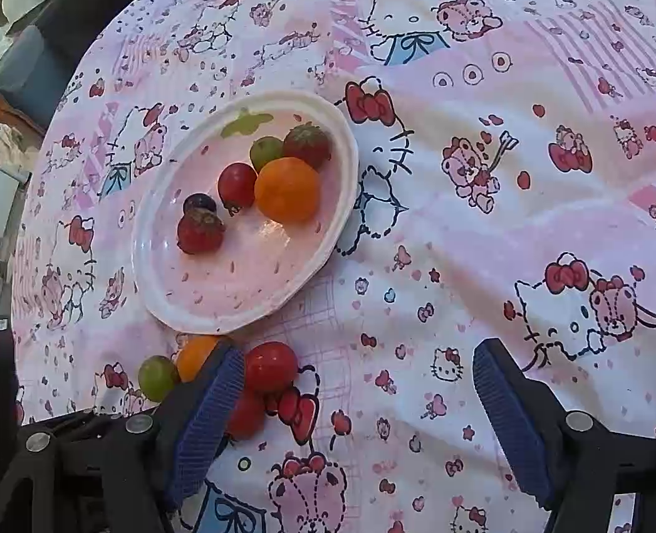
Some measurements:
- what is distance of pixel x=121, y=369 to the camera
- Approx. 275 millimeters
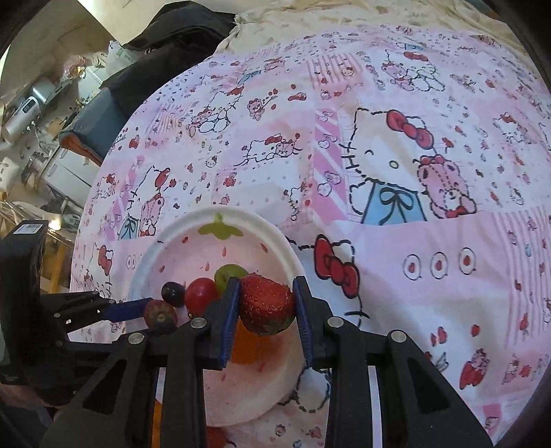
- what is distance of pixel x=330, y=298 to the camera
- Approx. 140 millimeters
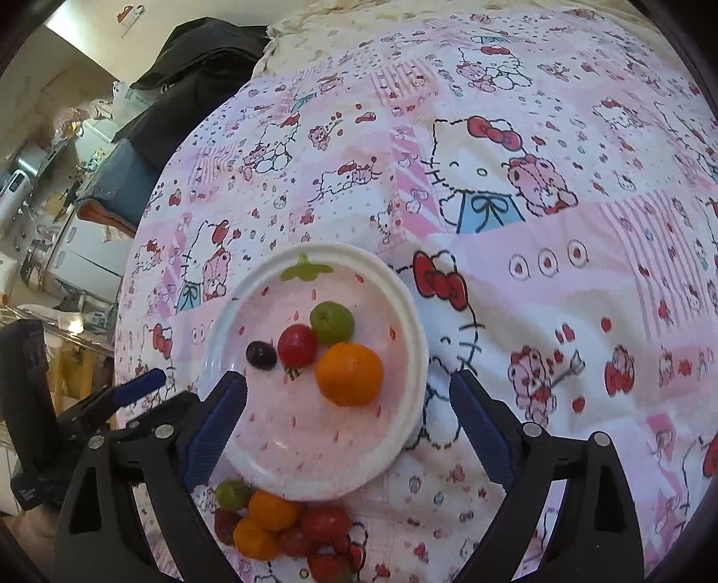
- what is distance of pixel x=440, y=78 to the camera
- Approx. 242 millimeters
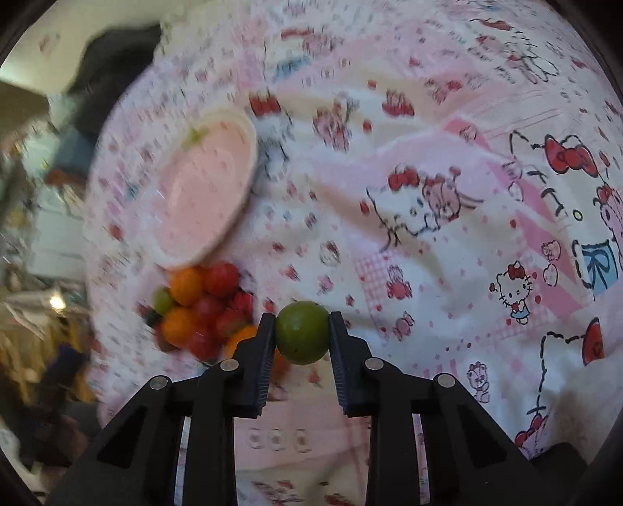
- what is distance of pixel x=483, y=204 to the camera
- Approx. 112 millimeters
